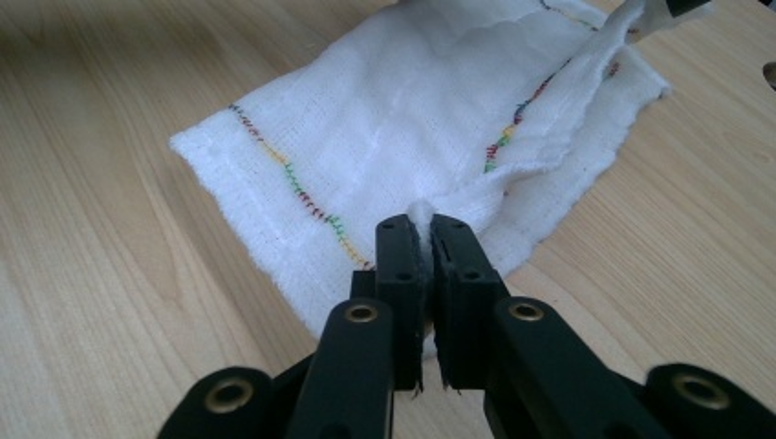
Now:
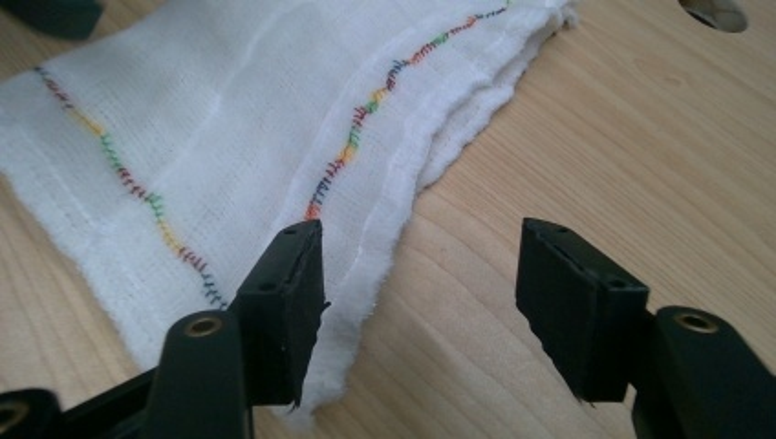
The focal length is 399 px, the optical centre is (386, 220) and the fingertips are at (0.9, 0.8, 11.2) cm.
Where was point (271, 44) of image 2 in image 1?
[421, 88]
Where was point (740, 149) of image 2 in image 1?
out of view
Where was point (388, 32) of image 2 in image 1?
[509, 82]
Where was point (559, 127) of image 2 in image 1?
[655, 193]
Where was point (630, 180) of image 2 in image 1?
[722, 251]
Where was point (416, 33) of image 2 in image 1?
[530, 82]
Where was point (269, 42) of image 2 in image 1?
[419, 87]
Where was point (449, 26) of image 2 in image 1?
[553, 74]
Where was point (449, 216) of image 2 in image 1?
[559, 269]
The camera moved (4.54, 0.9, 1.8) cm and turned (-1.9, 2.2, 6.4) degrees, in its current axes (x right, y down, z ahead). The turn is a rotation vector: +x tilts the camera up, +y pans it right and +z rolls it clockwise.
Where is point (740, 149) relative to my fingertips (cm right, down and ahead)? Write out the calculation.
Match in image 1: out of view, so can't triangulate
Depth by eye: about 20.1 cm
Right of the camera: about 18.1 cm
Down from the camera: about -3.7 cm
Offset = (right, down, depth) - fingertips = (18.1, -3.7, 20.1) - (0.9, 0.8, 11.2) = (17.2, -4.5, 8.9) cm
Between the fingers? no
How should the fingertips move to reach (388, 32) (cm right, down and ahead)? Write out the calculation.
Match in image 1: (509, 82)
Lens distortion: small
Without the rotation = (509, 82) rotated by (1.9, -2.2, -6.4) degrees = (477, 56)
Shift in x = 477 - 388 = 89 px
Pixels from centre = 477 - 386 = 91 px
Depth = (focal length * move right - pixels from centre * move ahead) / shift = (399 * 4.54 - 91 * 1.8) / 89 = (1811.46 - 163.8) / 89 = 1647.66 / 89 = 18.5 cm
Right of the camera = (x - centre x) * depth / focal length = (388 - 386) * 18.5 / 399 = 0.1 cm
Down from the camera = (y - centre y) * depth / focal length = (32 - 220) * 18.5 / 399 = -8.7 cm
Offset = (right, down, depth) - fingertips = (0.1, -8.7, 18.5) - (0.9, 0.8, 11.2) = (-0.8, -9.5, 7.3) cm
Between the fingers? no
